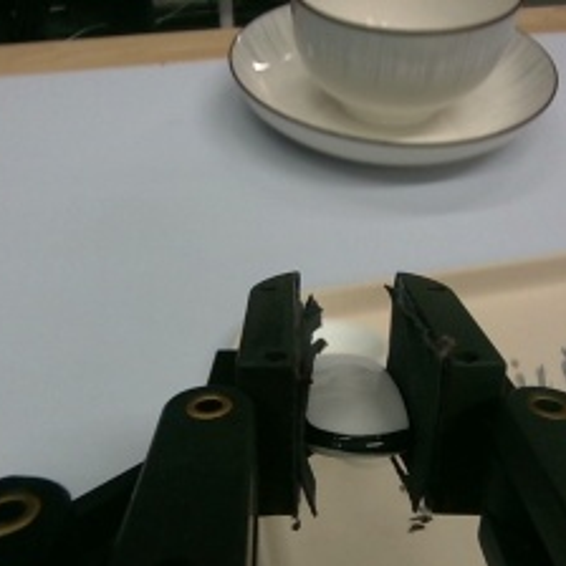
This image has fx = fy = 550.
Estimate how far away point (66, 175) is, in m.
0.281
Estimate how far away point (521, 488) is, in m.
0.067
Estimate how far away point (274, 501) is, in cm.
8.1
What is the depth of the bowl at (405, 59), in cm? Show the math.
True size ≈ 9.5 cm
Opposite edges: (301, 56), (501, 56)
Size in the image = 501 - 301 = 200 px
Depth = focal length × true size / size in the image = 550 × 9.5 / 200 = 26.1 cm
